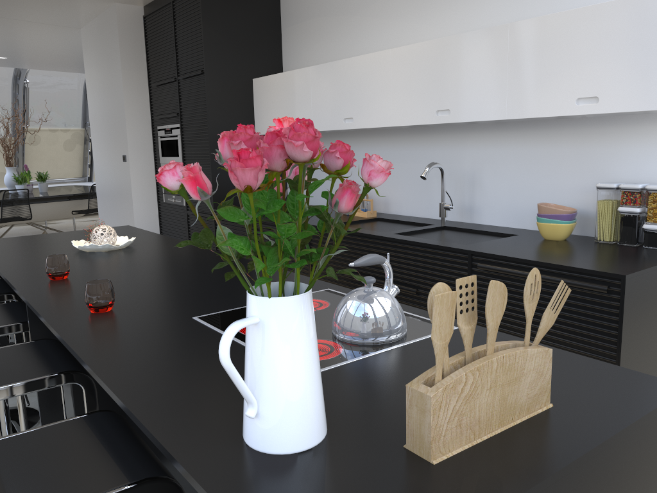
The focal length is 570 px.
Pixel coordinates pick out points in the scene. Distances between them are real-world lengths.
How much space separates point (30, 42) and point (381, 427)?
333 inches

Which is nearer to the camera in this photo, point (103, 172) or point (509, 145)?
point (509, 145)

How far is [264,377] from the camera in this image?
39.7 inches

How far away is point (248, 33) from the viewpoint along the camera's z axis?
523 centimetres

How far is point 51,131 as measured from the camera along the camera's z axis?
1205 cm

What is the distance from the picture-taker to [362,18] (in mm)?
4514

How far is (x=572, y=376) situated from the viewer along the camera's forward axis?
1.33 meters

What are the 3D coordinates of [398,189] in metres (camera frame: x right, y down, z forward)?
(0.55, -0.45, 4.43)

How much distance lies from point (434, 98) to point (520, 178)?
737mm

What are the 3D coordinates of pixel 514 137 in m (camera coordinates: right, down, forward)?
(1.16, -0.68, 3.56)

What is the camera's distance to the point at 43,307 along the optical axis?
2036 mm

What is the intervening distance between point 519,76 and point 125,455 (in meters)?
2.74

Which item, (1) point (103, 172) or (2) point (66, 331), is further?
(1) point (103, 172)

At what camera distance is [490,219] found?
3.78 meters

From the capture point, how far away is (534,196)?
138 inches

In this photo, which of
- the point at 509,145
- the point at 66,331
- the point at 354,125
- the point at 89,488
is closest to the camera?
the point at 89,488

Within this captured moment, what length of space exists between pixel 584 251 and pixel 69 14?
5.97 metres

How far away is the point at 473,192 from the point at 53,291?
2674mm

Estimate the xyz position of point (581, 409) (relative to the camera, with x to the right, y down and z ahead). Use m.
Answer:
(0.52, 0.33, 1.16)

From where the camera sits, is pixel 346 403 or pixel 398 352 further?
pixel 398 352

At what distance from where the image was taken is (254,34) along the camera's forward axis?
17.3 feet

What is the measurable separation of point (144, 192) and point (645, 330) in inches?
204

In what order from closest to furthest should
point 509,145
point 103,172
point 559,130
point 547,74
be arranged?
point 547,74 < point 559,130 < point 509,145 < point 103,172
